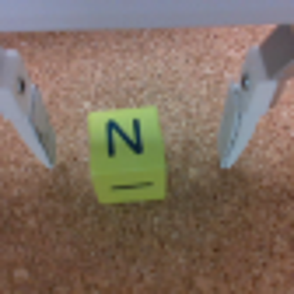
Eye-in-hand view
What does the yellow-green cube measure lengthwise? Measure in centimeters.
4.5
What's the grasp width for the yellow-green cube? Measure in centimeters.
3.2
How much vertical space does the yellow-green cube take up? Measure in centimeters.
3.4
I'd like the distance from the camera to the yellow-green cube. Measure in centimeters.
16.9
